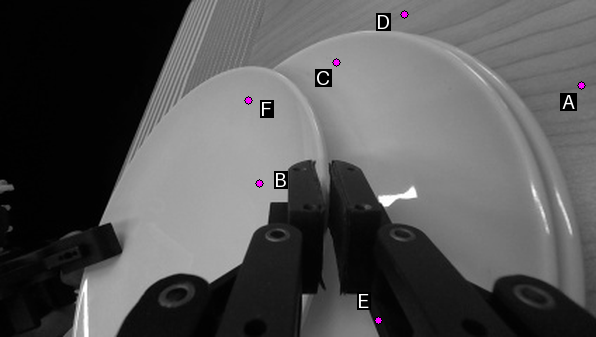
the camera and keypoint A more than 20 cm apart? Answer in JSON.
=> {"answer": false}
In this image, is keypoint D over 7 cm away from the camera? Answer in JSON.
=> {"answer": true}
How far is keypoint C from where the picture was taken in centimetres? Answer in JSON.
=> {"answer_cm": 14.7}
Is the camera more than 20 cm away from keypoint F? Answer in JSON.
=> {"answer": false}
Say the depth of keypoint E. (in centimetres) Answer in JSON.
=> {"answer_cm": 6.9}
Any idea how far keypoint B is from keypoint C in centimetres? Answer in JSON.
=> {"answer_cm": 7.0}
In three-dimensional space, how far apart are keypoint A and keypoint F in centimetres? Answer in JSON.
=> {"answer_cm": 14.0}
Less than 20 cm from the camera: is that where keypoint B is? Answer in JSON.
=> {"answer": true}
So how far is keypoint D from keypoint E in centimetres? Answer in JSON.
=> {"answer_cm": 14.6}
